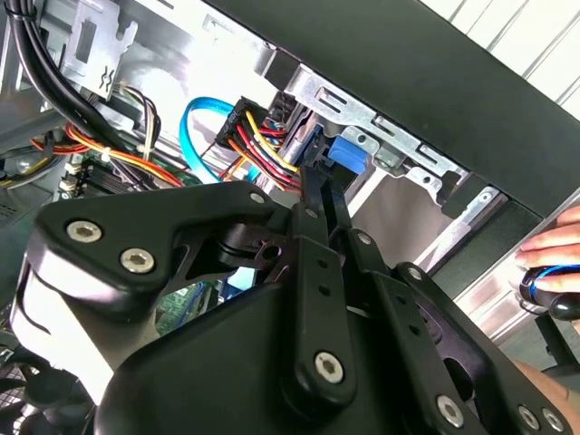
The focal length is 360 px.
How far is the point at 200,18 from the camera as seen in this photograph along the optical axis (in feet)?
0.40

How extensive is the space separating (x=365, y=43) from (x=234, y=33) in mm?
45

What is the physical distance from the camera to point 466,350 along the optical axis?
0.316 ft

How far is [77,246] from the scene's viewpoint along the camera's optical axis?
0.07 meters

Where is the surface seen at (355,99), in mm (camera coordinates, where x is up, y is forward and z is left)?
(43, 132, -25)

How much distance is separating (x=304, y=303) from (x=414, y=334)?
0.03 metres

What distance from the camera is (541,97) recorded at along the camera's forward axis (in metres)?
0.13

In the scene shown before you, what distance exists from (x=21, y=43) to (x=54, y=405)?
0.31m

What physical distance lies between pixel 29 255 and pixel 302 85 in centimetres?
10.1

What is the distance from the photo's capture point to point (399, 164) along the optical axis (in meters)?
0.16

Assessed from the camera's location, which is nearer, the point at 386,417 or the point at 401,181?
the point at 386,417

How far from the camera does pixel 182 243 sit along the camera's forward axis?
9.1cm

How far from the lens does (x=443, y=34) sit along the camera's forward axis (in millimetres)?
118

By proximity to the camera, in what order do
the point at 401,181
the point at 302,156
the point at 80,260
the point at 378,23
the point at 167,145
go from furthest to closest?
the point at 167,145 > the point at 401,181 > the point at 302,156 > the point at 378,23 > the point at 80,260

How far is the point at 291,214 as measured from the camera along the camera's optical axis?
0.393 ft

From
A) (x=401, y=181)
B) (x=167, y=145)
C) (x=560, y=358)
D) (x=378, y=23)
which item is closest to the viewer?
(x=378, y=23)

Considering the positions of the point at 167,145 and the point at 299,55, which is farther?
the point at 167,145

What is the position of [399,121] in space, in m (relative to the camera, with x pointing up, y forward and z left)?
(0.035, 0.133, -0.041)

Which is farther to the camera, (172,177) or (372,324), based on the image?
(172,177)

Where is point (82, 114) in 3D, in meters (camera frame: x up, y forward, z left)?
(0.059, 0.209, 0.121)

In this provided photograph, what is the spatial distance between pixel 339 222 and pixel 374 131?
4.0 cm

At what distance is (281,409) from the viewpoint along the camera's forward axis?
6.1 cm

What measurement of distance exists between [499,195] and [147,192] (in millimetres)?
138
